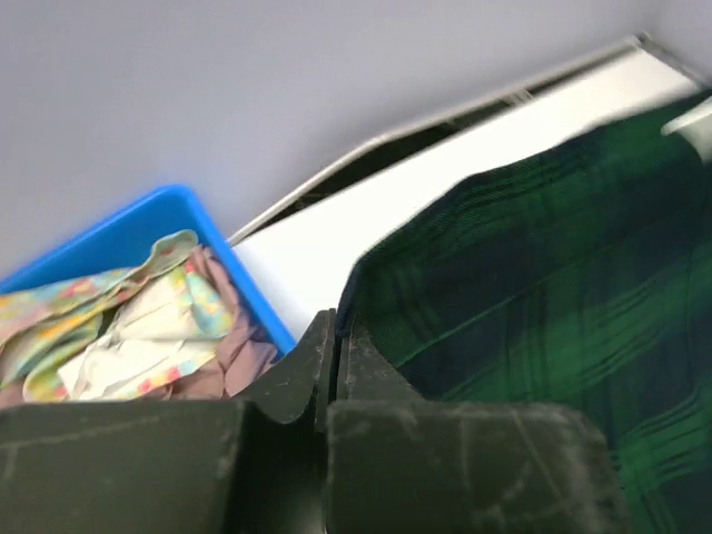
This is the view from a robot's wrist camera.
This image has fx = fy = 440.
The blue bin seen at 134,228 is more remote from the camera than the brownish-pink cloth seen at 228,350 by 8.7 centimeters.
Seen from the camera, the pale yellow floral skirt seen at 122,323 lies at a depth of 55.7 centimeters.
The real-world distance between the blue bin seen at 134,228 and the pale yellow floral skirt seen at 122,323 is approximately 13.4 centimeters.
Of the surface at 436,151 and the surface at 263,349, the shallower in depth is the surface at 263,349.
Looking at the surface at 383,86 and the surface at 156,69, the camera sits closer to the surface at 156,69.
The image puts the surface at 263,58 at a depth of 54.5 centimeters.
